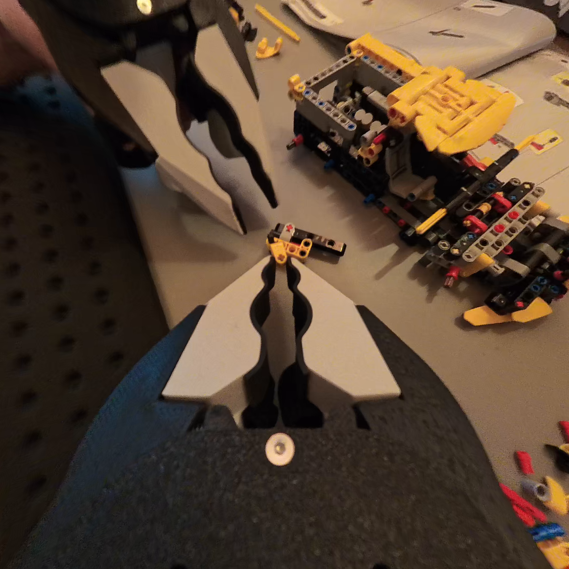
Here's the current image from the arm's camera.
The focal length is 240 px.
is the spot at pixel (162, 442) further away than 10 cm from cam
No

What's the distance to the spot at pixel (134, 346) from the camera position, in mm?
144 mm

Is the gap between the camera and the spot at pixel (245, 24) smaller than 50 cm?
Yes

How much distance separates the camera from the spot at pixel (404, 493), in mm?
44 mm

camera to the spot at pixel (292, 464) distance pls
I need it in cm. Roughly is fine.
5 cm

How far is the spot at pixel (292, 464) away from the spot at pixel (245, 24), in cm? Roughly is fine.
41 cm

